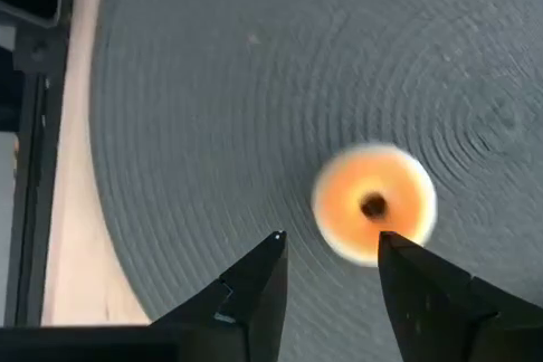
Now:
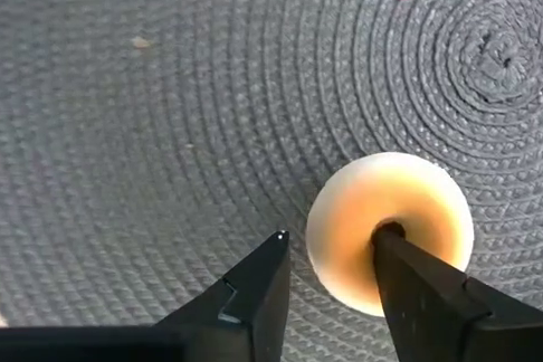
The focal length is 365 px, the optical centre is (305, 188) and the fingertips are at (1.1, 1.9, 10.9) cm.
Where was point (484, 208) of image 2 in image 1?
[465, 228]
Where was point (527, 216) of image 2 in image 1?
[496, 241]
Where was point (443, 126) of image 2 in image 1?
[451, 160]
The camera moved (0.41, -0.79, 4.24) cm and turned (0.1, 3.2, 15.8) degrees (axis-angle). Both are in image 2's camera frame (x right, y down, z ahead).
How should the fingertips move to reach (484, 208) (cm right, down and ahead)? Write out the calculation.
Same point in image 1: (465, 228)
Lens distortion: small
With the camera's turn undone = (465, 228) rotated by (-0.1, -3.2, -15.8) degrees = (446, 186)
Shift in x = 446 − 484 = -38 px
Pixels from centre = 446 − 305 = 141 px
Depth = (focal length × move right − pixels from centre × move ahead) / shift = (365 × 0.41 − 141 × 4.24) / (-38) = (149.65 − 597.84) / (-38) = -448.19 / (-38) = 11.8 cm
Right of the camera = (x − centre x) × depth / focal length = (484 − 305) × 11.8 / 365 = 5.8 cm
Down from the camera = (y − centre y) × depth / focal length = (208 − 188) × 11.8 / 365 = 0.6 cm
Offset = (right, down, depth) − fingertips = (5.8, 0.6, 11.8) − (1.1, 1.9, 10.9) = (4.7, -1.3, 0.9) cm
Between the fingers? maybe
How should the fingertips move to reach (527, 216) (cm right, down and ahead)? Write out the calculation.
Same point in image 1: (496, 241)
Lens distortion: small
With the camera's turn undone = (496, 241) rotated by (-0.1, -3.2, -15.8) degrees = (478, 190)
Shift in x = 478 − 527 = -49 px
Pixels from centre = 478 − 305 = 173 px
Depth = (focal length × move right − pixels from centre × move ahead) / shift = (365 × 0.41 − 173 × 4.24) / (-49) = (149.65 − 733.52) / (-49) = -583.87 / (-49) = 11.9 cm
Right of the camera ≈ 7.4 cm
Down from the camera ≈ 0.9 cm
Offset = (right, down, depth) − fingertips = (7.4, 0.9, 11.9) − (1.1, 1.9, 10.9) = (6.3, -1.0, 1.0) cm
Between the fingers? no
